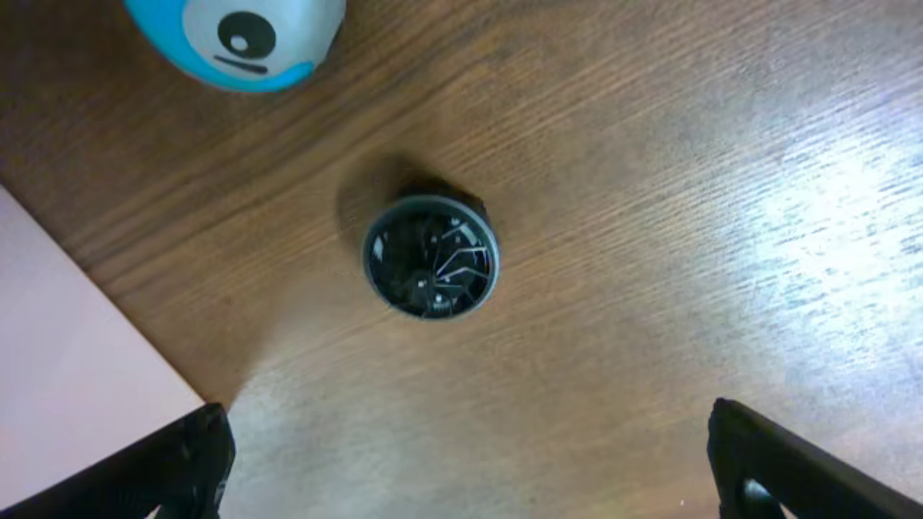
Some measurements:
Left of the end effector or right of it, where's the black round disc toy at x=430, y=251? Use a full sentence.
With respect to the fingers, the black round disc toy at x=430, y=251 is located on the left.

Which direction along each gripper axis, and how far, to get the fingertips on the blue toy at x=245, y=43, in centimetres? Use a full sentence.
Expressed in the hand's own frame, the displacement to the blue toy at x=245, y=43 is 6cm left, 7cm up and 6cm forward.

